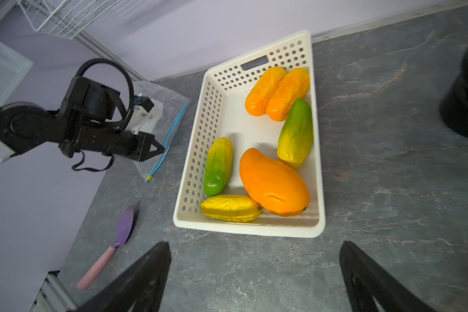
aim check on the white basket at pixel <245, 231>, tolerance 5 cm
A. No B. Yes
A.
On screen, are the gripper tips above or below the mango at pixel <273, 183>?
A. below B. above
A.
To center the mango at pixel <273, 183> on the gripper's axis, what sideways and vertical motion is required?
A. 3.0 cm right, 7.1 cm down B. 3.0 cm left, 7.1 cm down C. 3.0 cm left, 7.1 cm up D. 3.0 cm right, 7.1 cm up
A.
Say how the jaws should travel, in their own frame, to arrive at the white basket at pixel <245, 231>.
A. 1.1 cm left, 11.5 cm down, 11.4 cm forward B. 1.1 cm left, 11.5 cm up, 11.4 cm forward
A.
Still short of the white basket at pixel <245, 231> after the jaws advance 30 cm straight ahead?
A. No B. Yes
A.
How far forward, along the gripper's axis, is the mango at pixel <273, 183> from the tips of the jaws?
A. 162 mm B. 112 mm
A.
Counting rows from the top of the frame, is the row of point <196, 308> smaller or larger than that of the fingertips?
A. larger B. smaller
A.
